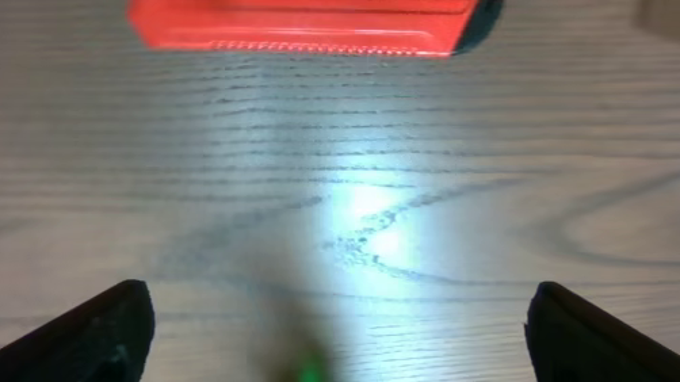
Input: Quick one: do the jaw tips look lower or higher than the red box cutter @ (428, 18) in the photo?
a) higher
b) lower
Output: b
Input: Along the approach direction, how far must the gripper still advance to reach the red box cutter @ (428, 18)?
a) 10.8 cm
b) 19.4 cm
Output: a
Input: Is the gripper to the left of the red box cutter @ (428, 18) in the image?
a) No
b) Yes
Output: b
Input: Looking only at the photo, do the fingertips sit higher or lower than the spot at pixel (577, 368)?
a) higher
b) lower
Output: a
